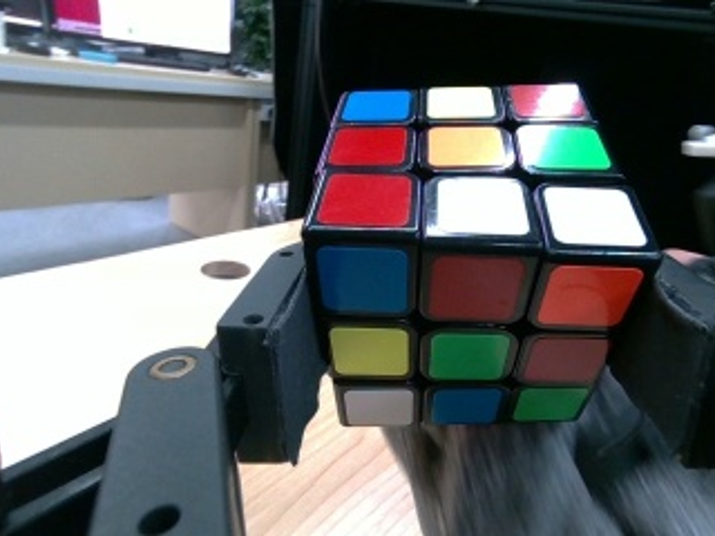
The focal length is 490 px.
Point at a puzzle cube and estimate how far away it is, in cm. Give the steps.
Pixel: (477, 257)
Edge pixels: (310, 261), (658, 248)
Span in the image = √((658 - 310)² + (261 - 248)²) = 348 px
Real span ≈ 5.8 cm
Depth = focal length × real span / span in the image = 490 × 5.8 / 348 = 8.2 cm
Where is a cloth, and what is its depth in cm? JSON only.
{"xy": [523, 479], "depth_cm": 13.2}
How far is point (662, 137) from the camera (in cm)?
106.7
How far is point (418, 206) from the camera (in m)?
0.082
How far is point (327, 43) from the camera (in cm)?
143.3
